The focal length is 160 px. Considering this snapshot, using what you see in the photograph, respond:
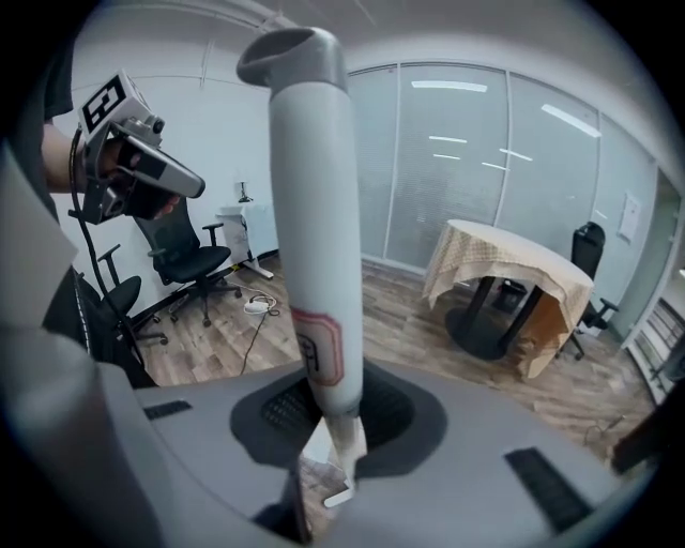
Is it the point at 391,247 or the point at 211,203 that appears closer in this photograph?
the point at 211,203

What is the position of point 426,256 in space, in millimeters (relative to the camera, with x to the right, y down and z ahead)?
(936, -249, 1710)

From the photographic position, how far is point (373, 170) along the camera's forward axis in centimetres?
159.8

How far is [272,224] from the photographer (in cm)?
136.6

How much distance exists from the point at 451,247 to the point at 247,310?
1.490 meters

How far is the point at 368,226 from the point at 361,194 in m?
0.399

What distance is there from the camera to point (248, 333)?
1.001 metres

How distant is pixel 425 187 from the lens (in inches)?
55.45

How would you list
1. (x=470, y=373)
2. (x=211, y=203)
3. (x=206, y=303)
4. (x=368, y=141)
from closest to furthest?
(x=470, y=373) < (x=206, y=303) < (x=211, y=203) < (x=368, y=141)

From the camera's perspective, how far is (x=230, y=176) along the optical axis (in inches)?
51.70

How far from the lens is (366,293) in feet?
4.852

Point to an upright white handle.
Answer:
(308, 194)

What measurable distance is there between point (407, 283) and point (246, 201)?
1954 millimetres

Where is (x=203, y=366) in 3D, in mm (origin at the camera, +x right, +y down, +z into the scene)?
(-856, 540, 730)

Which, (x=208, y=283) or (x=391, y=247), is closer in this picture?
(x=208, y=283)

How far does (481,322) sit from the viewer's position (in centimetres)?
110.8

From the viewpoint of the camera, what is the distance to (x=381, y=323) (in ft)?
3.792

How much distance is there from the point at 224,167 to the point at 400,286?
2189 mm
